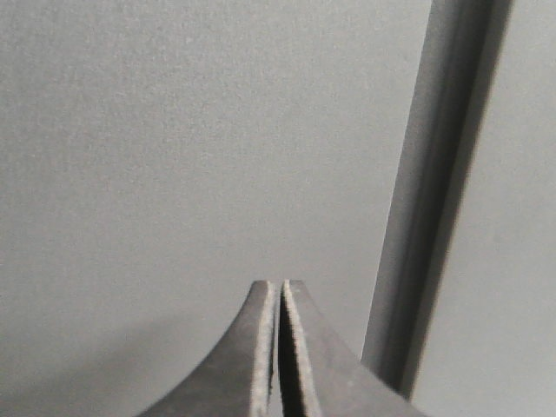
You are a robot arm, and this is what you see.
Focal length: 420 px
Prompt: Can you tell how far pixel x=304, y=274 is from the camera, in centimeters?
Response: 20

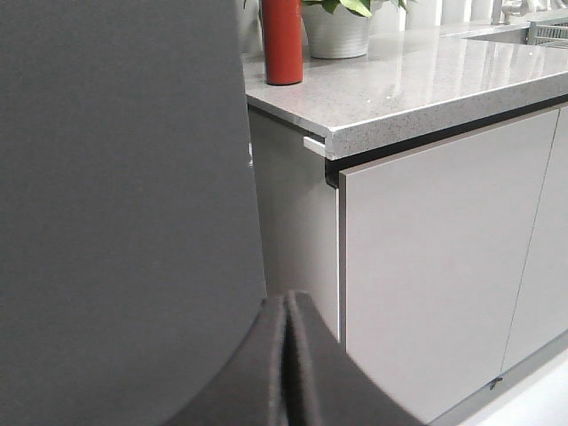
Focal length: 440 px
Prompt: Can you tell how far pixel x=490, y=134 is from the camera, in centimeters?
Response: 78

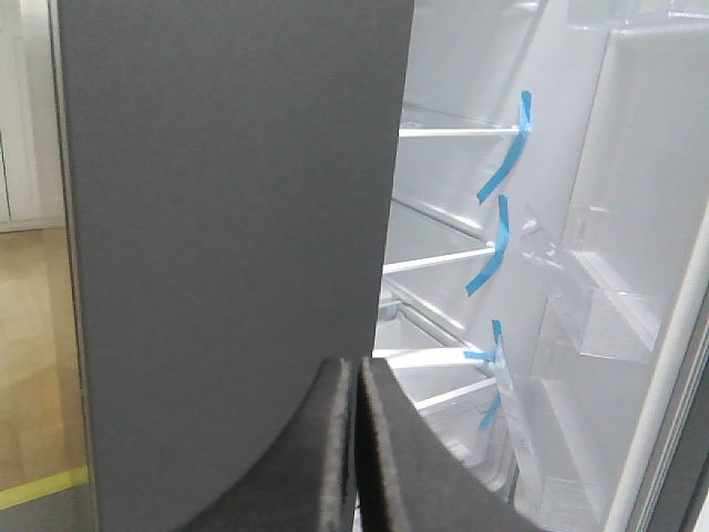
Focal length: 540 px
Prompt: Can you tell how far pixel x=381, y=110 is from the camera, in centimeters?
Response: 71

